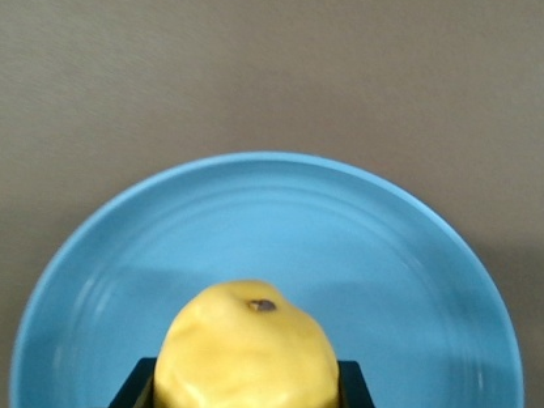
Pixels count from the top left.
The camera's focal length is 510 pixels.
The surface at (x=219, y=173) — depth, in cm? Answer in a sentence.

It's about 19.3 centimetres away.

Depth to the surface at (x=481, y=399), please. Report lengths in cm. Tell me briefly.

20.1 centimetres from the camera.

Say which is nearer to the lens: the surface at (x=433, y=251) or the surface at (x=190, y=336). Tell me briefly.

Looks like the surface at (x=190, y=336).

Camera distance of the surface at (x=86, y=205), in cm? Answer in a sentence.

I'd estimate 21.5 centimetres.

